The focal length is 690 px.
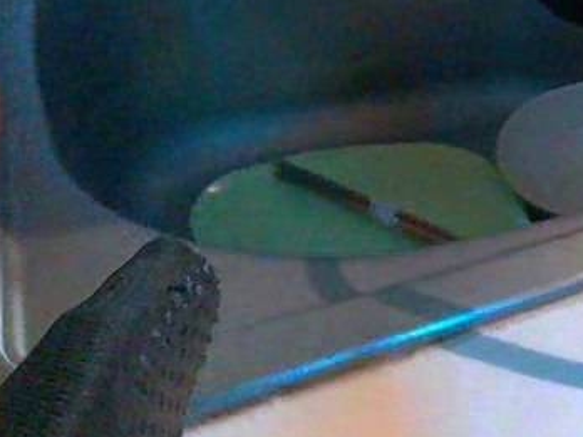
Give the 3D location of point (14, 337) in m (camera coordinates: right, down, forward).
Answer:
(-0.069, 0.030, 0.179)

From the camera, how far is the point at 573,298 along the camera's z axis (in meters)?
0.179

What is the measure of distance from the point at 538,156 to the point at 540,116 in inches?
1.79

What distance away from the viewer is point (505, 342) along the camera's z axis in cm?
16.9

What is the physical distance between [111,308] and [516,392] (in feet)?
0.369

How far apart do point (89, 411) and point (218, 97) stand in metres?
0.461

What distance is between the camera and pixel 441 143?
0.542 metres

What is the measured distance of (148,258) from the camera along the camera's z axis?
0.093 m

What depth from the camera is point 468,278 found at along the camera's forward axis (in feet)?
0.611

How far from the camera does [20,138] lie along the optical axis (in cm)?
25.0

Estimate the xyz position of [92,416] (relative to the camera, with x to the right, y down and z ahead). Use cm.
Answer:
(-1.9, 1.9, 6.6)

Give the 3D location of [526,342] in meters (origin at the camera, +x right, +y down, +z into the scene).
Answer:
(0.061, 0.032, 0.169)

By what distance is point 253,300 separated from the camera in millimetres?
185

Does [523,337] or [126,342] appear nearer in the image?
[126,342]

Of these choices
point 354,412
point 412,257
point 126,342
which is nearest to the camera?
point 126,342

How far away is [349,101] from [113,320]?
0.491 m

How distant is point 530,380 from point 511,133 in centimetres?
38.0

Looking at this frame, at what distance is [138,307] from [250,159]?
442mm

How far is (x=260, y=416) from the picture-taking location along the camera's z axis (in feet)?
0.517

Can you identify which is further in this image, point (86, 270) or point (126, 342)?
point (86, 270)

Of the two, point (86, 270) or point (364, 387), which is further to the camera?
point (86, 270)

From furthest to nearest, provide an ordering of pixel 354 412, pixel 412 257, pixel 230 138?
1. pixel 230 138
2. pixel 412 257
3. pixel 354 412

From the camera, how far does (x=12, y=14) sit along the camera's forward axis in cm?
35.7
